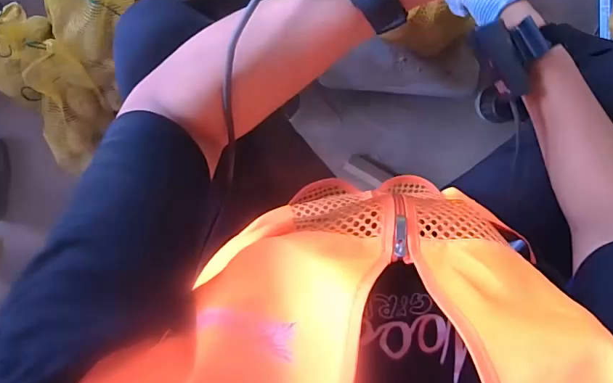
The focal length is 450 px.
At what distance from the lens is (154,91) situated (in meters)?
0.30

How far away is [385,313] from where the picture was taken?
0.951ft

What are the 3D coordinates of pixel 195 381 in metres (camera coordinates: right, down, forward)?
(-0.050, 0.089, 0.188)

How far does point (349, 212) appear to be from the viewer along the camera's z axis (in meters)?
0.34

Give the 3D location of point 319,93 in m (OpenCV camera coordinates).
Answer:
(0.026, -0.189, 0.849)

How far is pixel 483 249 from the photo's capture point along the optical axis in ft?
0.98

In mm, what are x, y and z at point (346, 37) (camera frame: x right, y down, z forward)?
(25, -97, 269)

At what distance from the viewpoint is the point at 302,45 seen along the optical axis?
0.27 metres

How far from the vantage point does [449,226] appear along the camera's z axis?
1.049 ft

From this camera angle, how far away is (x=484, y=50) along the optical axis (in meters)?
0.34

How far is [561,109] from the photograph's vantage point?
33.9 centimetres

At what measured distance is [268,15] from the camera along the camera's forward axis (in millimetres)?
266
